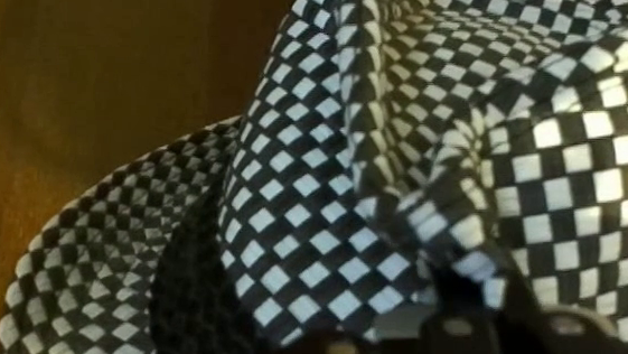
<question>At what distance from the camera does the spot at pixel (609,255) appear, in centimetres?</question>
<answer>It's 16.1 centimetres away.</answer>
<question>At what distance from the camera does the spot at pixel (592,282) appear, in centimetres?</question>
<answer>It's 16.1 centimetres away.</answer>
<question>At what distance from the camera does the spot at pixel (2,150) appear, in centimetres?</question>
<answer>It's 33.4 centimetres away.</answer>
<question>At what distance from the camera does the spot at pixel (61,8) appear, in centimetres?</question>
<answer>It's 38.1 centimetres away.</answer>
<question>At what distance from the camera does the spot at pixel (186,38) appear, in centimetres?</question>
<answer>It's 42.8 centimetres away.</answer>
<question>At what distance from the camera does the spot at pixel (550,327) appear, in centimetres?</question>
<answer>It's 12.6 centimetres away.</answer>
